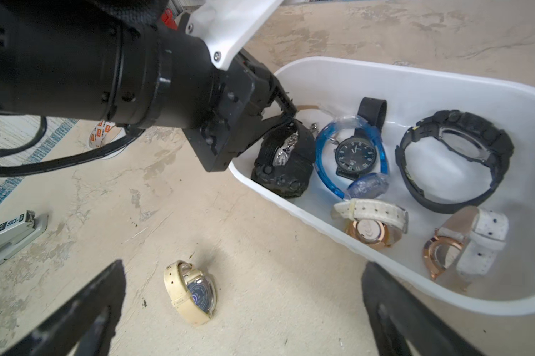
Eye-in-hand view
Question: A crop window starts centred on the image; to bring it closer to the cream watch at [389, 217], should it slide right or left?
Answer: right

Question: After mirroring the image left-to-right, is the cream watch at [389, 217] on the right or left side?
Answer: left

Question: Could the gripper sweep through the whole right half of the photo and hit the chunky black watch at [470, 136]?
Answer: yes

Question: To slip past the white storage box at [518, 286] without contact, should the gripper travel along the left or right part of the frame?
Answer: left

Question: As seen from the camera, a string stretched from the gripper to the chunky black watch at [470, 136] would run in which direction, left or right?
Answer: right

